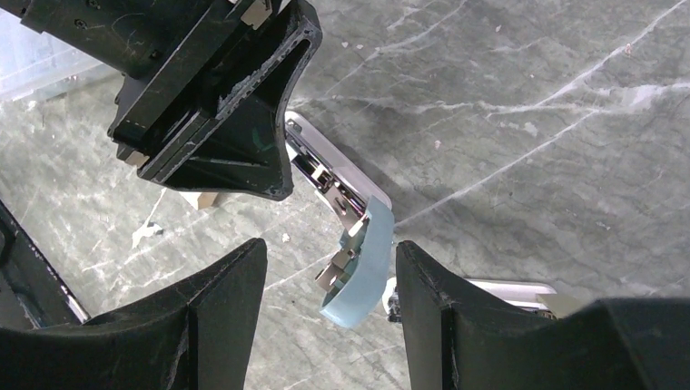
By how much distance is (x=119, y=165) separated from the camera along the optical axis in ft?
1.197

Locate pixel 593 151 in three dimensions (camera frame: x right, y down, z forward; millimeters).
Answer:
(138, -24, 218)

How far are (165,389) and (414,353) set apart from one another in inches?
2.62

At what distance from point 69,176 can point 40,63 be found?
11.2cm

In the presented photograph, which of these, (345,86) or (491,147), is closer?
(491,147)

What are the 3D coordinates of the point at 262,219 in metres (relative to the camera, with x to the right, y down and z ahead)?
(-0.064, 0.019, 0.307)

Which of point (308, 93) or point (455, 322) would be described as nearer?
point (455, 322)

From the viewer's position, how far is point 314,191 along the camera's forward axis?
0.287m

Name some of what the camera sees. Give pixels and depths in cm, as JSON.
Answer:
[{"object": "raised lid", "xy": [362, 274], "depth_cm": 15.9}]

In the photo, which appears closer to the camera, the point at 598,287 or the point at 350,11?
the point at 598,287

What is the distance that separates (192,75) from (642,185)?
0.229 meters

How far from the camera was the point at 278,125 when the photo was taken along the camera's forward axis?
174mm

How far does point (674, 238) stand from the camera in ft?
0.677

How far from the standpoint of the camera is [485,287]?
237mm

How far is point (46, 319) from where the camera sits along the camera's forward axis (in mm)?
424

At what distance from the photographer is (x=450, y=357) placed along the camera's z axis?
0.235ft

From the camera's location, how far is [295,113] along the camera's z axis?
0.934 ft

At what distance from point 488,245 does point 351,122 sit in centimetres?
12.0
